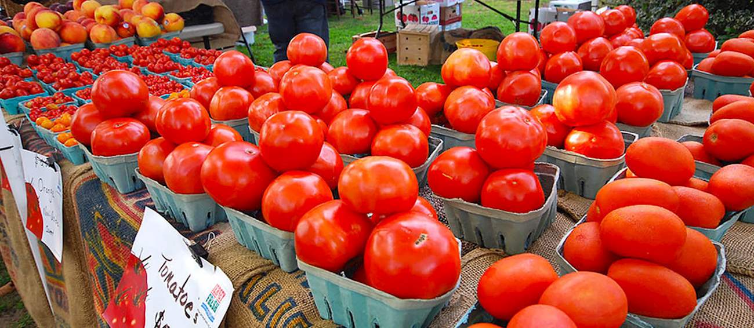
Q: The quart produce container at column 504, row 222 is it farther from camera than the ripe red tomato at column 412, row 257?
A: Yep.
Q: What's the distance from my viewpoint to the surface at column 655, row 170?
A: Looks like 70 cm.
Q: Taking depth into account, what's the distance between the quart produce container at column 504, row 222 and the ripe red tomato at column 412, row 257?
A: Close to 21 cm.
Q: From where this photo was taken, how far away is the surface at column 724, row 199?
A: The camera is 69 cm from the surface at column 724, row 199.
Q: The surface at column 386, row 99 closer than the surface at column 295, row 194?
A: Nope.
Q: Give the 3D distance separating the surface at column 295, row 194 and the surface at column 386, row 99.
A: The distance is about 24 cm.
